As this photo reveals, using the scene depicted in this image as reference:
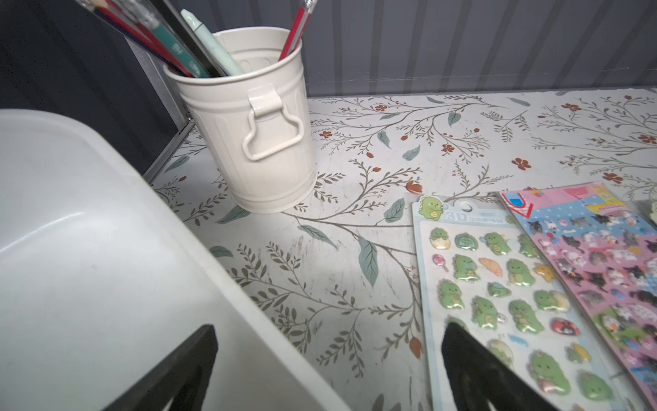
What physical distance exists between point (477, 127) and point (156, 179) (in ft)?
1.235

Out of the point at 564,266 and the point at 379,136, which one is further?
the point at 379,136

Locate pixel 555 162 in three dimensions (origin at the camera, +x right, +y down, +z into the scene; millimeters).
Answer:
(230, -40, 233)

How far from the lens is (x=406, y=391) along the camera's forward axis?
129mm

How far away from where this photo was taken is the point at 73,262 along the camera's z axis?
0.126 m

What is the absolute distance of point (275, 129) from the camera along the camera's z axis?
16.0 cm

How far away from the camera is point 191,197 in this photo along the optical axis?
0.236 m

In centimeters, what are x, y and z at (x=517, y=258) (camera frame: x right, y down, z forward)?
(14.2, 3.7, 17.2)

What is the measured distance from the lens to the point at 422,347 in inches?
5.56

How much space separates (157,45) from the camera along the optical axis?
0.121 metres

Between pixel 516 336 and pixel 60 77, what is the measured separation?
17.90 inches

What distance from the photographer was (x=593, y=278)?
15.9cm

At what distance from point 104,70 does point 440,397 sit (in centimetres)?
45.0

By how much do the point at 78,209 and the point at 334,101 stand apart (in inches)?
11.62

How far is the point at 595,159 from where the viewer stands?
0.231 m

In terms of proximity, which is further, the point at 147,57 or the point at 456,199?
the point at 147,57

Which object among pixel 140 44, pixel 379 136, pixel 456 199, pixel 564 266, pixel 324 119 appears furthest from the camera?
pixel 324 119
